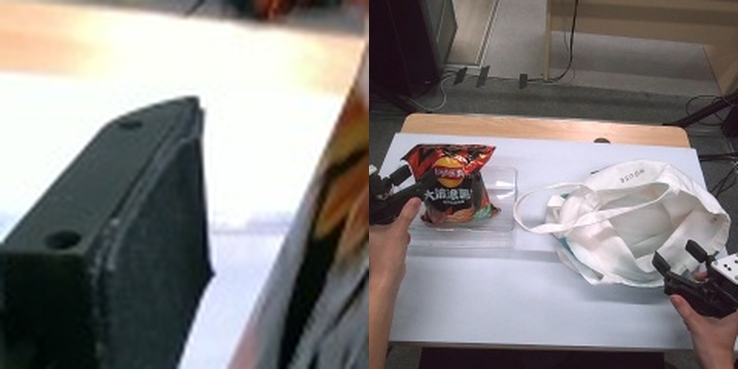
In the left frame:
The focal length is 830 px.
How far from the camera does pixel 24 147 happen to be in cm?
34.0

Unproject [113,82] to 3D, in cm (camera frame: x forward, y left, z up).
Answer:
(38.3, 3.0, 4.6)

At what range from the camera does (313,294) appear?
0.14 meters

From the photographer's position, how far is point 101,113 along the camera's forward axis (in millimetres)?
364

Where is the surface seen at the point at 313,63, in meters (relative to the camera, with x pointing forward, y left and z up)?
(0.445, -0.070, 0.066)

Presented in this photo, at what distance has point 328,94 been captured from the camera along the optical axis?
0.42m

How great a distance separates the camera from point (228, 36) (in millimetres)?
449

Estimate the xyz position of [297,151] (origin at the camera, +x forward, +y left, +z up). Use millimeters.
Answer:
(369, -51, 15)

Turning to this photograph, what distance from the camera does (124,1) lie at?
168.9cm

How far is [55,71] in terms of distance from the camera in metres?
0.40

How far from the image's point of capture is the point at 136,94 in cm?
38.2

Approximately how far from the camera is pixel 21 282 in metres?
0.08
